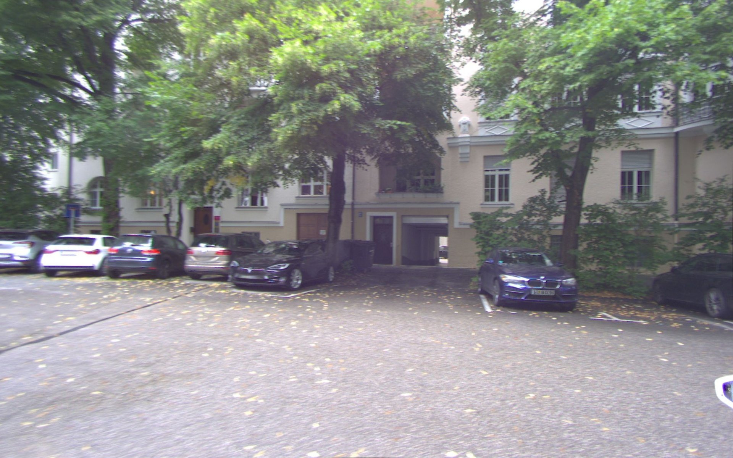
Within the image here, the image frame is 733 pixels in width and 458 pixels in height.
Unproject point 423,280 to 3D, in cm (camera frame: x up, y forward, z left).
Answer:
(-173, 1398, -201)

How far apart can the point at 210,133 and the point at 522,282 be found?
8.70m

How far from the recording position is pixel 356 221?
20.7 metres

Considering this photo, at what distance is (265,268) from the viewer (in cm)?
1005

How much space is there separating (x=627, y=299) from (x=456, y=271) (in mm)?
6556

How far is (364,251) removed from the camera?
16000 millimetres

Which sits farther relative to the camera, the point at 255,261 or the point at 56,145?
the point at 56,145

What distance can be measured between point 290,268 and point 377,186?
11.2 m

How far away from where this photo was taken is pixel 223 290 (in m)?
9.55

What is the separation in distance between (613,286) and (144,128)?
16613mm

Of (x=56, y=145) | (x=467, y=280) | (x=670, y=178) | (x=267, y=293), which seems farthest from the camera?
(x=56, y=145)

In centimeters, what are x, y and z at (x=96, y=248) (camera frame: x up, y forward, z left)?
(-53, 1262, 916)

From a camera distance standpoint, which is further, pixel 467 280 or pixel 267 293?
pixel 467 280

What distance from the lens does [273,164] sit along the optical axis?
383 inches

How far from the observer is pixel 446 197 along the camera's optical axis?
64.4ft

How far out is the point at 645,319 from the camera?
7.20 metres

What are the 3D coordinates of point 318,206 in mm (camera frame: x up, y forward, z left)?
(1372, 21343, 2909)

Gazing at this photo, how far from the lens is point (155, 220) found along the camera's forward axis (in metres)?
24.2

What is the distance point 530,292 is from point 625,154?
13611 millimetres

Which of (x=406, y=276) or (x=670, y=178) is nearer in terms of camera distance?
(x=406, y=276)

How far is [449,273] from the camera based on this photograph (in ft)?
51.0

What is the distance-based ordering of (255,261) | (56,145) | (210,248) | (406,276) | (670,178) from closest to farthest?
1. (255,261)
2. (210,248)
3. (406,276)
4. (670,178)
5. (56,145)

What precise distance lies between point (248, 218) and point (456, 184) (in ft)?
40.3
